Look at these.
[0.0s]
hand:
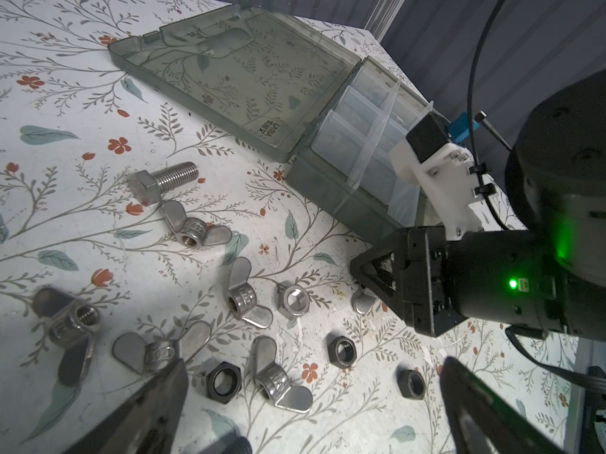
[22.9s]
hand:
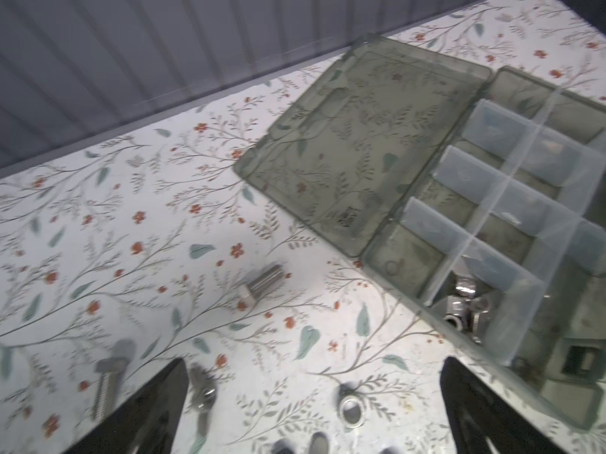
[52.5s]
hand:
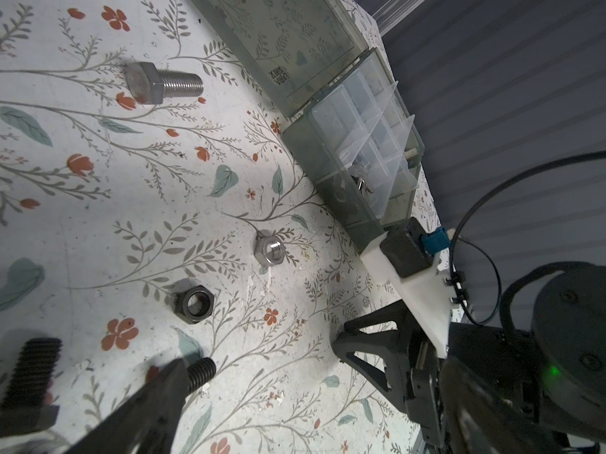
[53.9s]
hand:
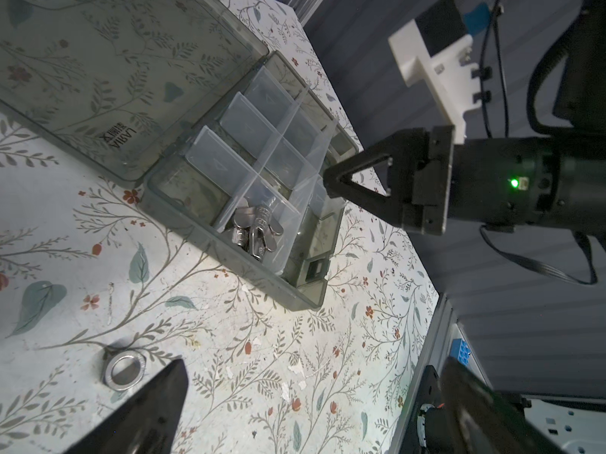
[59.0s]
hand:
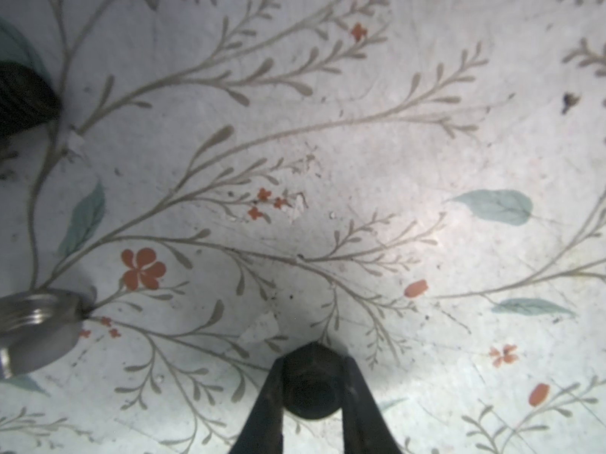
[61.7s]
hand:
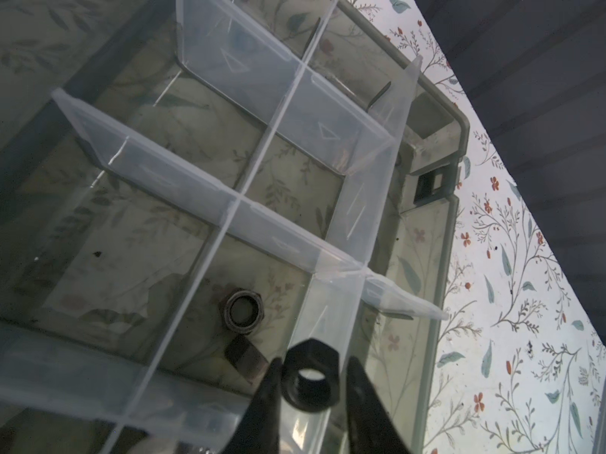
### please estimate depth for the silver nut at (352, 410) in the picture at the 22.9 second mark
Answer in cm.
22.8 centimetres.

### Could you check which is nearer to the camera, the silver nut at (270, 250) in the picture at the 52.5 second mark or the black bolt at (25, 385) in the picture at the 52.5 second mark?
The black bolt.

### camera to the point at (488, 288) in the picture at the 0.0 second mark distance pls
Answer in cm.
15.4 centimetres.

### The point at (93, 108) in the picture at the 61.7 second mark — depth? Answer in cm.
8.6 centimetres.

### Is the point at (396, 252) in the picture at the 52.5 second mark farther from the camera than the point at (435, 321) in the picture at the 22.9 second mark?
No.

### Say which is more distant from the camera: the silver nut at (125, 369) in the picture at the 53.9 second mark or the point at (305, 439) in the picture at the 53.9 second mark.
The point at (305, 439) in the picture at the 53.9 second mark.

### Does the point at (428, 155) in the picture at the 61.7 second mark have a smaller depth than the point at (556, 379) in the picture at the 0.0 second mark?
Yes.

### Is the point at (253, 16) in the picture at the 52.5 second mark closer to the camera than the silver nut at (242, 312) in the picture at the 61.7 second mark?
No.

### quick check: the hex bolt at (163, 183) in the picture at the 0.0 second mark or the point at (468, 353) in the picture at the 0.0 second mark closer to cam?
The hex bolt at (163, 183) in the picture at the 0.0 second mark.

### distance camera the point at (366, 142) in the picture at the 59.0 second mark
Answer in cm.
7.4 centimetres.

